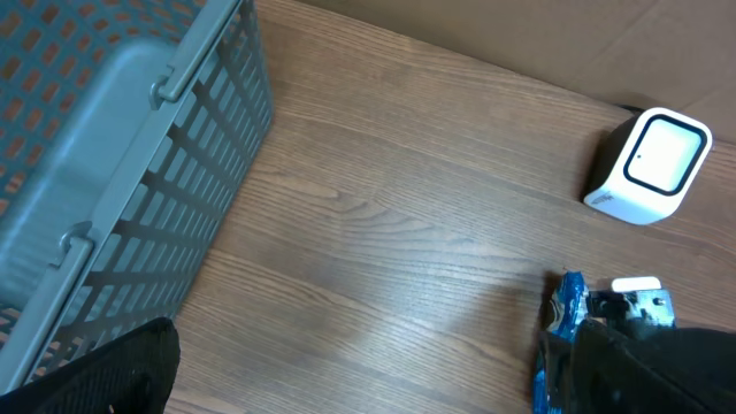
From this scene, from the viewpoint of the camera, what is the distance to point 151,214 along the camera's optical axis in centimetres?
26.8

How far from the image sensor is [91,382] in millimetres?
66

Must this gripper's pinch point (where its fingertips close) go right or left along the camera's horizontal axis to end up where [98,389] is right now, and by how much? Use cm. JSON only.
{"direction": "left", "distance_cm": 4.9}

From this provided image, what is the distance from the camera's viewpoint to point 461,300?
18.44 inches

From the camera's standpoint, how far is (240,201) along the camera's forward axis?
1.581ft

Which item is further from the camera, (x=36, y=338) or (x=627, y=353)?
(x=36, y=338)

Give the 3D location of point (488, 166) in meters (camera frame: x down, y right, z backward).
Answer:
(-0.058, 0.159, -0.506)

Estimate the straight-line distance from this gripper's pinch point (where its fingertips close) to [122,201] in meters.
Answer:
0.183

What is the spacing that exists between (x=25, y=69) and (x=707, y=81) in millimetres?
785

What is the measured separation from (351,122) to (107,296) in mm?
345

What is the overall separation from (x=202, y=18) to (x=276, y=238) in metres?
0.292

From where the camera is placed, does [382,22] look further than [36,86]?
Yes

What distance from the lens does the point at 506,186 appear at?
1.645 ft

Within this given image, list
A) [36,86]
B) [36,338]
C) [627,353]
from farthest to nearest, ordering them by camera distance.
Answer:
[36,86], [36,338], [627,353]

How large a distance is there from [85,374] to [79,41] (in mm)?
541

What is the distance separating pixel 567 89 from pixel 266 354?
0.544 m

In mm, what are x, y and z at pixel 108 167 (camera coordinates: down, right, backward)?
(-53, -336, -474)

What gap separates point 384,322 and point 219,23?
0.361m

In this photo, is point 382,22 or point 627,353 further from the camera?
point 382,22

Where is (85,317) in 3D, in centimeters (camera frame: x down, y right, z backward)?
(7.0, -18.4, -23.8)

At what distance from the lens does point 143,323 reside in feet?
1.106

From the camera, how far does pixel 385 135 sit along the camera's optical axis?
0.509 metres

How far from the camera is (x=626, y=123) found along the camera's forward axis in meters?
0.465

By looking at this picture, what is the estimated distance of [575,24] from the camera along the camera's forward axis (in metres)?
0.435

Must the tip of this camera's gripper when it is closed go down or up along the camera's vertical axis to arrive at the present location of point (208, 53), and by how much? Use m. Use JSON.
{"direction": "up", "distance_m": 0.130}

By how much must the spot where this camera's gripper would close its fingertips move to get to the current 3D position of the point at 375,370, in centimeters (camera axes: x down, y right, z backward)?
(16.1, 0.7, -35.3)

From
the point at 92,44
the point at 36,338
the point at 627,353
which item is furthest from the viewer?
the point at 92,44
